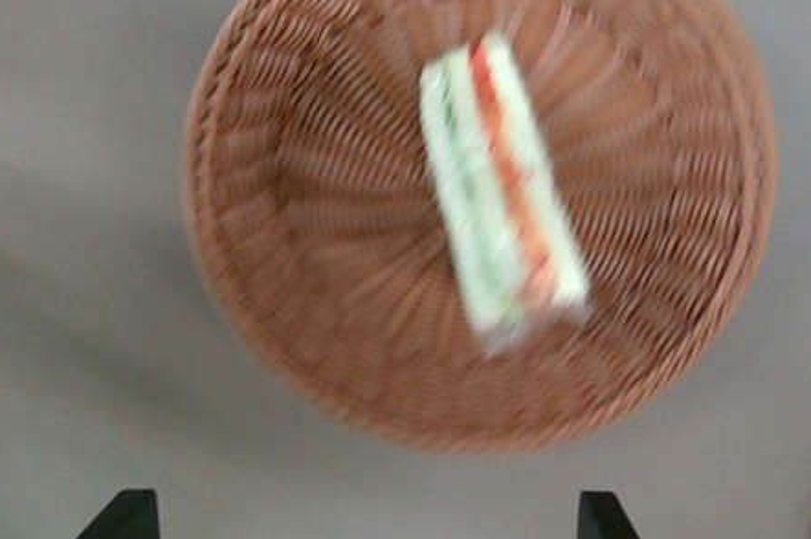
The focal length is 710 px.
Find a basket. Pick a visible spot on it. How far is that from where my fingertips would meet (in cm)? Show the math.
Where the fingertips would meet: at (374, 501), depth ≈ 16.3 cm
Basket: at (318, 231), depth ≈ 41.4 cm
Forward = object depth - fingertip depth = 41.4 - 16.3 = 25.1 cm
Right of the fingertips ≈ -5.1 cm
Down from the fingertips ≈ -7.7 cm
Distance = sqrt(forward^2 + right^2 + down^2) = sqrt(25.1^2 + (-5.1)^2 + (-7.7)^2) = 26.7 cm
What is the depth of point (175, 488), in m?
0.52
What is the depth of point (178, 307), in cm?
45.6
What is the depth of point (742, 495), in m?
0.48
